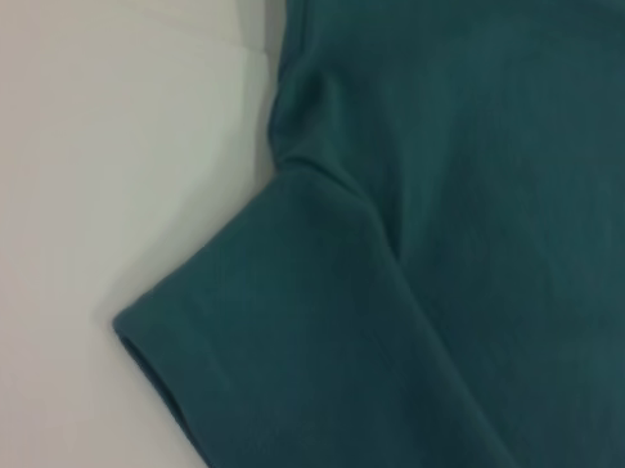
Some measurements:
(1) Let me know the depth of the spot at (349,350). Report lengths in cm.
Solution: It's roughly 23.7 centimetres from the lens.
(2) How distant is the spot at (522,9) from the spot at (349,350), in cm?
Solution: approx 22.7 centimetres
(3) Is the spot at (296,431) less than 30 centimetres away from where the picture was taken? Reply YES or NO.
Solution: YES
